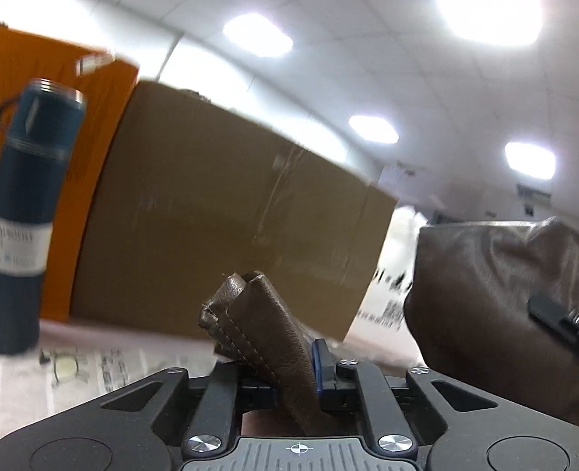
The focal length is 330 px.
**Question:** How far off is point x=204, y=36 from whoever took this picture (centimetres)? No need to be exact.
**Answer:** 345 cm

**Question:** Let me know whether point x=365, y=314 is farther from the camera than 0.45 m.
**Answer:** yes

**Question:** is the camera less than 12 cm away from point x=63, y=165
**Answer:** no

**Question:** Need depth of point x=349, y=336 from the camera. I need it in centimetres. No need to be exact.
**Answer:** 58 cm

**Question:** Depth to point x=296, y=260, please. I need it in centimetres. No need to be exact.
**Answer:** 47 cm

